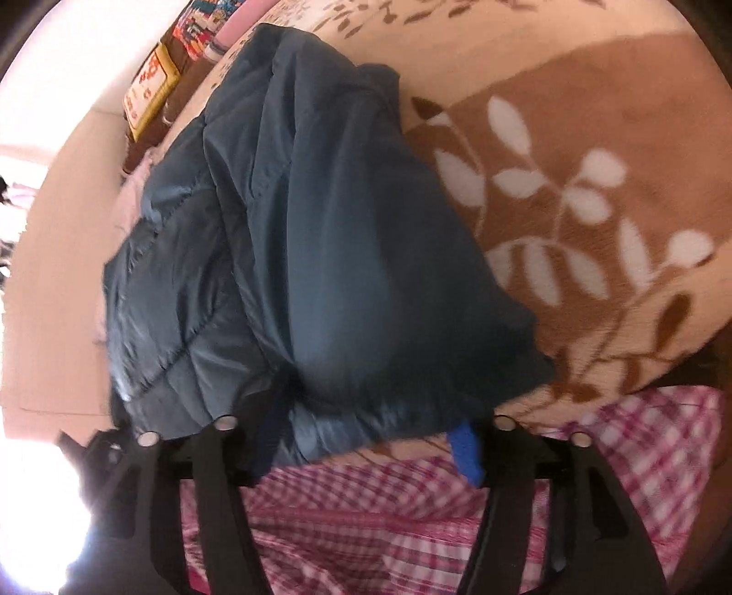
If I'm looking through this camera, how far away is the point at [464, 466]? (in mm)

69 millimeters

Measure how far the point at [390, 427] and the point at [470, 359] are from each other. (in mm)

37 millimeters

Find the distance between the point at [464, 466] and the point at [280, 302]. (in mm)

101 millimeters

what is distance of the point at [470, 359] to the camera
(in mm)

85 millimeters

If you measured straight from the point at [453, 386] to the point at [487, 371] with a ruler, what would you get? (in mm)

13 millimeters

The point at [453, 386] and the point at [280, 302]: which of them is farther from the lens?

The point at [280, 302]

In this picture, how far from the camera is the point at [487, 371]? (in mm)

86 millimeters

